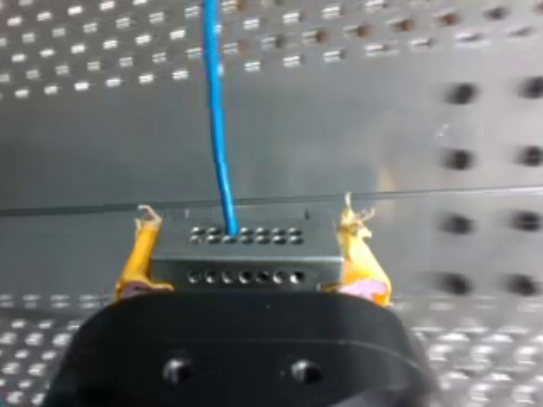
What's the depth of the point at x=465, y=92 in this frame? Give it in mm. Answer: roughly 242 mm
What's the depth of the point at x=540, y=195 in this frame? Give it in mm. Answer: roughly 241 mm
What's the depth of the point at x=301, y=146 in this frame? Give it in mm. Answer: roughly 261 mm
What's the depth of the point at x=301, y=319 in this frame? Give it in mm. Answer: roughly 80 mm
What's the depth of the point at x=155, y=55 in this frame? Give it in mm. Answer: roughly 271 mm
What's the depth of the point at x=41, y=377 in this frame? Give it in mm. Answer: roughly 314 mm
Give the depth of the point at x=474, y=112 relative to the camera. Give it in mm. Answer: roughly 242 mm
